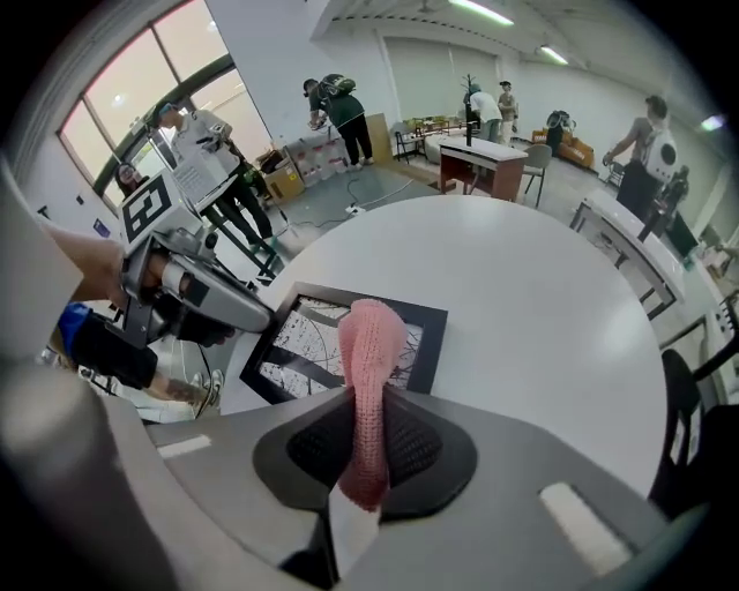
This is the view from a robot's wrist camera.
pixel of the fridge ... no fridge visible
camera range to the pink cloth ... 93 millimeters
